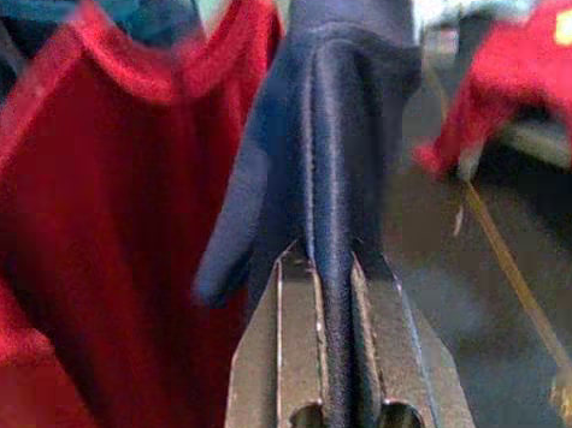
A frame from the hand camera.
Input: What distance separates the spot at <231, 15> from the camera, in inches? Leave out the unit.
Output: 12.3
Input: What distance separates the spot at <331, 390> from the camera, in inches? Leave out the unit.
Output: 3.0
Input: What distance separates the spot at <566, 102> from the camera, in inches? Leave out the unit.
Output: 36.9
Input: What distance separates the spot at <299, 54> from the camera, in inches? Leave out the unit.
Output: 4.6
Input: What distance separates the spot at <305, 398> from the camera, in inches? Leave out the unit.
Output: 2.6
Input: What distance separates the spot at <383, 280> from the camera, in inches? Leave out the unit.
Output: 3.3
